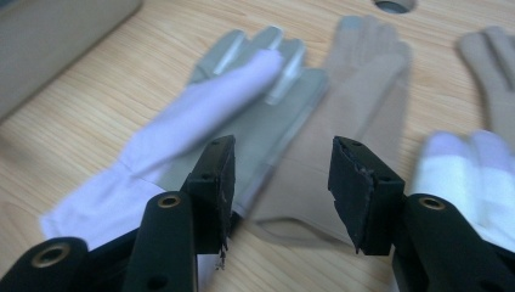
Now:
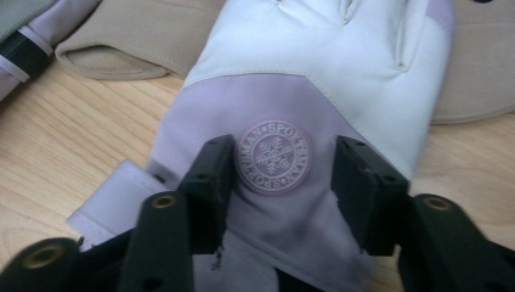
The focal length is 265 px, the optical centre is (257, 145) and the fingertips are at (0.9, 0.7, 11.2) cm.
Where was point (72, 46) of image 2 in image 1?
[262, 218]
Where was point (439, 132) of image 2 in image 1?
out of view
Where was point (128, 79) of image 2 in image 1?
[311, 247]
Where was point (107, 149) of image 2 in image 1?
out of view
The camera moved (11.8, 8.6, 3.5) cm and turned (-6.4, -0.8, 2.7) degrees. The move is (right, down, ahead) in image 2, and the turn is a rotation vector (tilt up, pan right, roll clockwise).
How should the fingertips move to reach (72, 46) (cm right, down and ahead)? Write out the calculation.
Same point in image 1: (262, 218)
Lens distortion: small
With the camera's turn undone = (262, 218) rotated by (6.4, 0.8, -2.7) degrees = (268, 187)
Shift in x = 268 - 72 = 196 px
Pixels from centre = 268 - 257 = 11 px
Depth = (focal length * move right - pixels from centre * move ahead) / shift = (265 * 11.8 - 11 * 3.5) / 196 = (3127 - 38.5) / 196 = 3088.5 / 196 = 15.8 cm
Right of the camera ~ -11.2 cm
Down from the camera ~ -6.0 cm
Offset = (right, down, depth) - fingertips = (-11.2, -6.0, 15.8) - (0.9, 0.7, 11.2) = (-12.1, -6.7, 4.6) cm
Between the fingers? no
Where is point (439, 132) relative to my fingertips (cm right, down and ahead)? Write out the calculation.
Same point in image 1: out of view, so can't triangulate
Depth by eye ~ 12.7 cm
Right of the camera = (x - centre x) * depth / focal length = (439 - 257) * 12.7 / 265 = 8.7 cm
Down from the camera = (y - centre y) * depth / focal length = (132 - 145) * 12.7 / 265 = -0.6 cm
Offset = (right, down, depth) - fingertips = (8.7, -0.6, 12.7) - (0.9, 0.7, 11.2) = (7.8, -1.3, 1.5) cm
Between the fingers? no
